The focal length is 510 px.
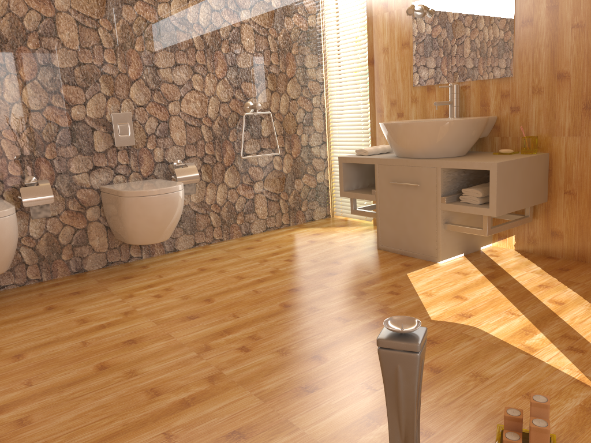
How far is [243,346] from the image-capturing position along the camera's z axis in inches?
77.4

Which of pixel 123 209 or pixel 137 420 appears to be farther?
pixel 123 209

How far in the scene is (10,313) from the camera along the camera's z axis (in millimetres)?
2487

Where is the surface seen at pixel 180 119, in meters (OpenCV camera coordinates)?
(-0.75, -0.66, 3.33)

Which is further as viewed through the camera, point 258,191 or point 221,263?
point 258,191

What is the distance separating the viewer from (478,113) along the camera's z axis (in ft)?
9.97

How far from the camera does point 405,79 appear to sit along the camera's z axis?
342cm

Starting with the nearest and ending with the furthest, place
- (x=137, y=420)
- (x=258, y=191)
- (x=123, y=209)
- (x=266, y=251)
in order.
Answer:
(x=137, y=420) < (x=123, y=209) < (x=266, y=251) < (x=258, y=191)

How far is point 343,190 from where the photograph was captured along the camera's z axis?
336cm

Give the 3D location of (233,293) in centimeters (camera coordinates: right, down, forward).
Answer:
(-31, 36, 257)

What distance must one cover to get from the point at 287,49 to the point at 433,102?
1.18m

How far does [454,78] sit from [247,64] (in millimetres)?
1400

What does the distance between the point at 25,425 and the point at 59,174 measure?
174cm

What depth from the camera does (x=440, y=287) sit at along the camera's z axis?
2462 mm

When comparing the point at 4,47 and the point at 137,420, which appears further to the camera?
the point at 4,47

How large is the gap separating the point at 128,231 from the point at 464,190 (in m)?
1.85

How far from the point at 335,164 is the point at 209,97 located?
1.18 meters

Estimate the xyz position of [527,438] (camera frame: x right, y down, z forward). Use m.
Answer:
(0.60, 0.56, 1.33)

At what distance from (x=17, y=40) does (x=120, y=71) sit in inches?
22.0

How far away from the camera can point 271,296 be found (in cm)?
249

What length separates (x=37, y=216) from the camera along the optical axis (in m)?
2.77

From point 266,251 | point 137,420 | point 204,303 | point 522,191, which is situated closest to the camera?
point 137,420

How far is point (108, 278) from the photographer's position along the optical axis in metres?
2.96
